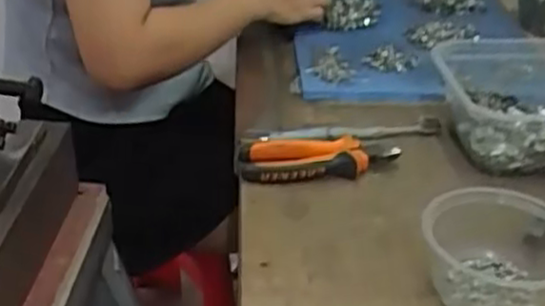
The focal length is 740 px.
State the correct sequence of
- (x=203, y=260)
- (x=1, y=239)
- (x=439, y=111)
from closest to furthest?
(x=1, y=239) < (x=439, y=111) < (x=203, y=260)

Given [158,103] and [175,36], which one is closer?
[175,36]

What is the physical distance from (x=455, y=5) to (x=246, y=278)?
60.4 centimetres

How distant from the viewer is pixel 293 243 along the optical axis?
61.0cm

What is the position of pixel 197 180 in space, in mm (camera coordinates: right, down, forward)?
(-94, 35, 931)

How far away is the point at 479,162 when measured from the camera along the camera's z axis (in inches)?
28.03

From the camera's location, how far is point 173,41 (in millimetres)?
838

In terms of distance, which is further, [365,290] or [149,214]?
[149,214]

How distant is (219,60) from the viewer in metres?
1.467

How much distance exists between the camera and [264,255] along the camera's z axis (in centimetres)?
59.5

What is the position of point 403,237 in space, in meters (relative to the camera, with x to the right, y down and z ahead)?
(0.110, 0.071, 0.624)

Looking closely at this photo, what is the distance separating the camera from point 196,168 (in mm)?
919

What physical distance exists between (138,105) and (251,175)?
12.23 inches

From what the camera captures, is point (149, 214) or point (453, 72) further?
point (149, 214)

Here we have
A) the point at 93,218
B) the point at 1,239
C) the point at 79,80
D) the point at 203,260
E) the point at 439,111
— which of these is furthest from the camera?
the point at 203,260

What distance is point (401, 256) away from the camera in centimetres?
59.8

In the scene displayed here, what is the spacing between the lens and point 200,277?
137.6 centimetres

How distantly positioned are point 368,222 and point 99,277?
0.279 m

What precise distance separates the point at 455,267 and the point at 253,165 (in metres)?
0.210

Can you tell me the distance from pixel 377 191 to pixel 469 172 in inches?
3.97

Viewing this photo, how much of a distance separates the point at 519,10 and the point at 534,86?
0.223m

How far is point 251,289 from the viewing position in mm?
567

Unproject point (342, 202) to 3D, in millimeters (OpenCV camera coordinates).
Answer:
(63, 45, 666)
